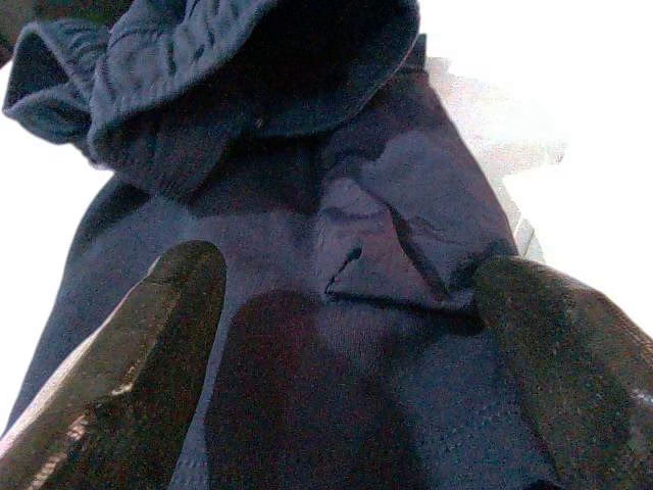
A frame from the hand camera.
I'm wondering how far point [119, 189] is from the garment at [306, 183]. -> 0.070 m
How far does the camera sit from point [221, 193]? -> 0.143 m
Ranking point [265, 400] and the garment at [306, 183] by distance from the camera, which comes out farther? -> the garment at [306, 183]
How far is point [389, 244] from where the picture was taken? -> 0.109 m
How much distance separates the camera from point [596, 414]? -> 0.063 m
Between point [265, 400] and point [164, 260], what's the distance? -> 0.039 m
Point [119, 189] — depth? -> 0.152 m
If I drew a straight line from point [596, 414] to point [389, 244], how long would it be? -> 0.059 m
